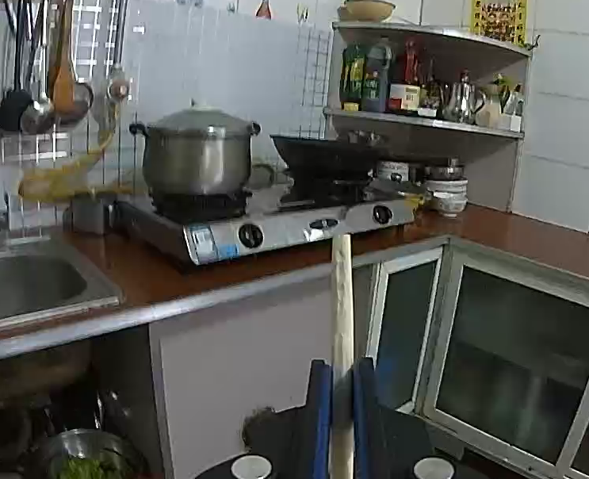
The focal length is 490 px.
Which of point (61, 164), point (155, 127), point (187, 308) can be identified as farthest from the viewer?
point (61, 164)

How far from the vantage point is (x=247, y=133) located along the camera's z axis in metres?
1.05

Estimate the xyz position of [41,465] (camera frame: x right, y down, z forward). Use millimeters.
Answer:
(-576, 490, 904)

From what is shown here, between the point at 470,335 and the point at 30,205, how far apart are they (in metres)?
1.27

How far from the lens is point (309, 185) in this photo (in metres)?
1.33

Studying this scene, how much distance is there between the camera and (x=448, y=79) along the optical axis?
1755mm

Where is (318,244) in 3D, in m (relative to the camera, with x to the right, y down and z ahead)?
(0.055, 0.012, 1.129)

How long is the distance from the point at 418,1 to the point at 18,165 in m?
1.71

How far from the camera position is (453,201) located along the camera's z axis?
1.62 meters

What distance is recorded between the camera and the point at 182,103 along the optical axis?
1.35 m

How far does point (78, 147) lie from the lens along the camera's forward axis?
1.17m

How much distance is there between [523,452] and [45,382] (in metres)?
1.29

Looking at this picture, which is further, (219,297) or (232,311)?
(232,311)

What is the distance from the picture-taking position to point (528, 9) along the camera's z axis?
158.1 centimetres

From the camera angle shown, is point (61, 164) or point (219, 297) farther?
point (61, 164)

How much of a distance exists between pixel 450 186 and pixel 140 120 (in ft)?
3.77

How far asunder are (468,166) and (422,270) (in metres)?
0.76

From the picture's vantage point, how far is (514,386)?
129.3 centimetres

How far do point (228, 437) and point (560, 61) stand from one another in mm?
1654

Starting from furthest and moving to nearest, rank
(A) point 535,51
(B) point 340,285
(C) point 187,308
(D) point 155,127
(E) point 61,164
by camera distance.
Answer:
(A) point 535,51, (E) point 61,164, (D) point 155,127, (C) point 187,308, (B) point 340,285

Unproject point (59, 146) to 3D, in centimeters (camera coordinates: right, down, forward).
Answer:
(-59.9, -23.6, 112.7)

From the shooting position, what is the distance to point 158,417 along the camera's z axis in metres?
0.86

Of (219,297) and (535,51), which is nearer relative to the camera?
(219,297)
